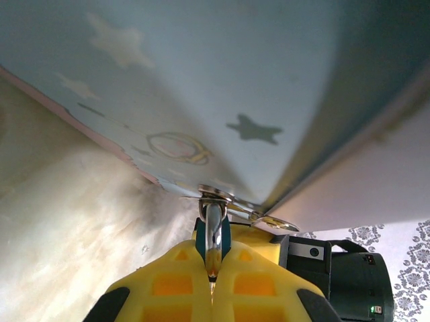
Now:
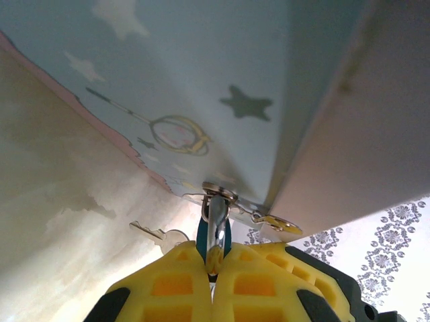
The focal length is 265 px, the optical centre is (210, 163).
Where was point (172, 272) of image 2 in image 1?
on the gripper
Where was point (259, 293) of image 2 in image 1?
on the gripper
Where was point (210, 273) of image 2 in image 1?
on the gripper
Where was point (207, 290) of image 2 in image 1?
on the gripper
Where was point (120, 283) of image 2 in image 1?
on the gripper
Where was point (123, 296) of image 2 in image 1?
on the gripper
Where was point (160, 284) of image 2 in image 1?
on the gripper
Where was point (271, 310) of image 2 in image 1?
on the gripper
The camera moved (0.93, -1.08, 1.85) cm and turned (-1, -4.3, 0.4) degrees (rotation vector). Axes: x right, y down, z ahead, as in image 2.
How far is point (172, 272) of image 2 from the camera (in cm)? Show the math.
Match in image 1: it moves with the camera, so can't triangulate
Depth ≈ 7.2 cm
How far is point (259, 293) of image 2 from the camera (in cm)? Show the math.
Match in image 1: it moves with the camera, so can't triangulate
Depth ≈ 7.1 cm
